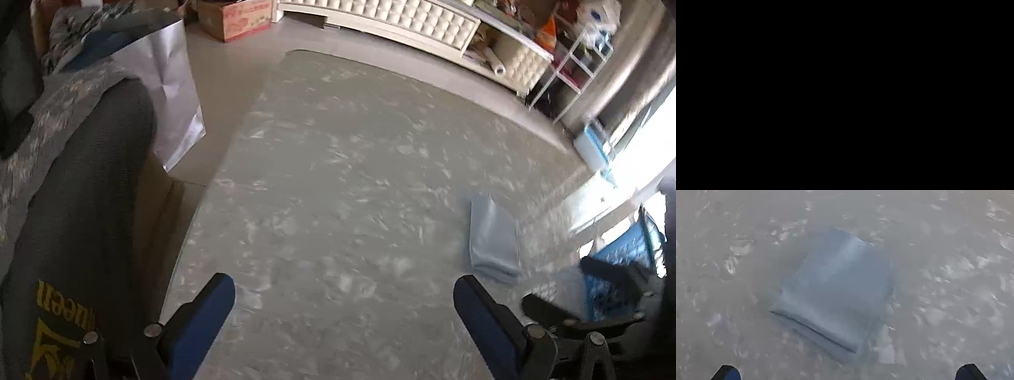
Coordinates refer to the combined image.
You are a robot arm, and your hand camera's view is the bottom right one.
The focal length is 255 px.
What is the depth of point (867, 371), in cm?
15.5
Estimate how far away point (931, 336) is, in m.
0.165
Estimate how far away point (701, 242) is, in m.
0.187
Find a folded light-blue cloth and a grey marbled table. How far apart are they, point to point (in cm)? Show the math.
Folded light-blue cloth: at (834, 288), depth ~ 16.7 cm
Grey marbled table: at (931, 226), depth ~ 19.8 cm
Offset across the image ~ 9.3 cm
Depth offset = 19.8 - 16.7 = 3.1 cm
Distance = sqrt(offset across the image**2 + depth offset**2) = sqrt(9.3**2 + 3.1**2) = 9.8 cm
